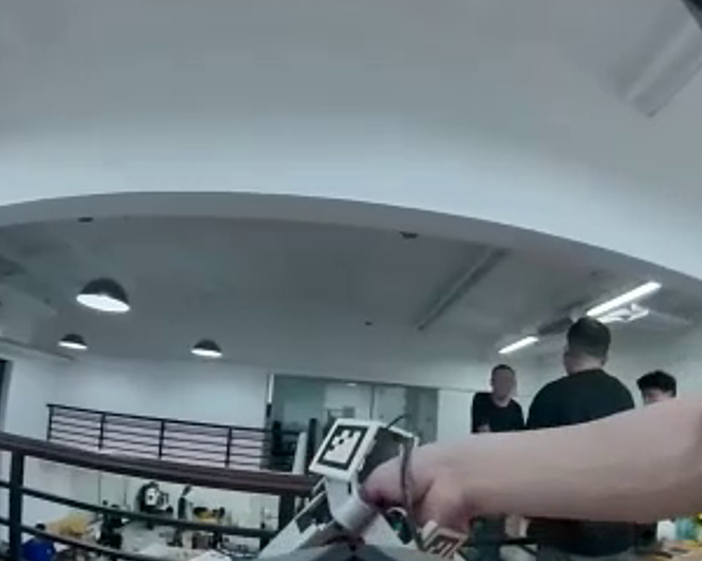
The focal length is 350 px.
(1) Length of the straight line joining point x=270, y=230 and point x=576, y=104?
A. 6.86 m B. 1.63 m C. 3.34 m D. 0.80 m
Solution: C
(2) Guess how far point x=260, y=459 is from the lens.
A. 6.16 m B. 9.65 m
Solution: A
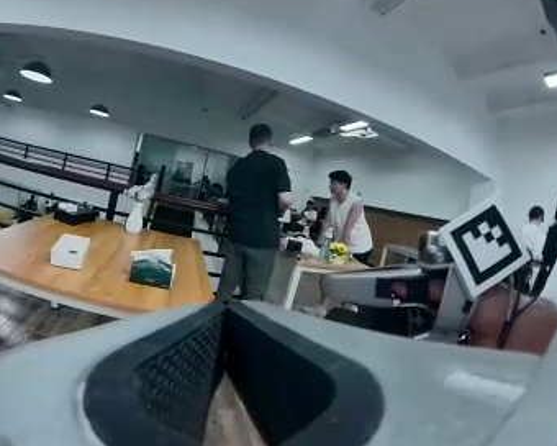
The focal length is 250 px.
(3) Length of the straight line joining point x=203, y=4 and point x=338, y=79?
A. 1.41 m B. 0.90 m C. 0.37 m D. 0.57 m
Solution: A
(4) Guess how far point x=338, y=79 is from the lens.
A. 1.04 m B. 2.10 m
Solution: B
